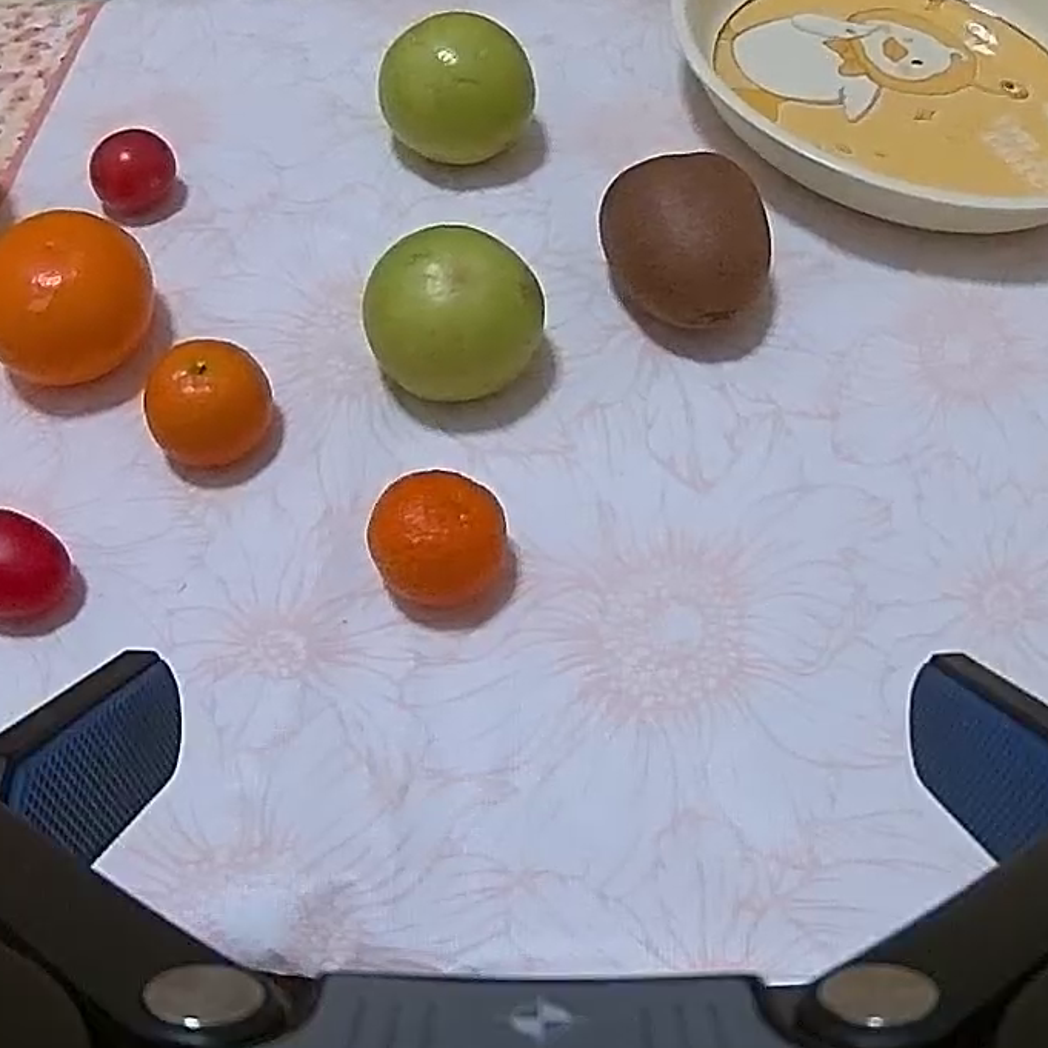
xyz of the kiwi relative to the camera, in centimeters, axes x right, y down, z forward.
(4.4, -5.3, 35.0)
